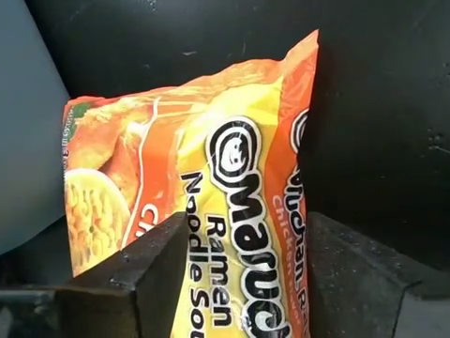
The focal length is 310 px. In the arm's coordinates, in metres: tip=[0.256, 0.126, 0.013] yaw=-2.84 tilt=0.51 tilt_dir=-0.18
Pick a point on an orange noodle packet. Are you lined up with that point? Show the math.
Orange noodle packet: at (198, 225)
Going straight down, the gripper lands at: (248, 224)
Gap right in the picture: about -0.009 m
Gap up in the picture: about 0.004 m
Picture right, in the arm's axes = (cos(yaw), sin(yaw)) = (cos(-2.84), sin(-2.84)) = (-0.955, -0.297)
Picture up, in the arm's axes = (-sin(yaw), cos(yaw)) = (0.297, -0.955)
Move = gap right * picture right + gap up * picture up = -0.009 * (-0.955, -0.297) + 0.004 * (0.297, -0.955) = (0.010, -0.001) m
Target = tip + move = (0.256, 0.126) + (0.010, -0.001) = (0.266, 0.125) m
Length of the move = sqrt(0.010^2 + (-0.001)^2) = 0.010 m
Lined up (within 0.02 m)? 0.010 < 0.02, so yes
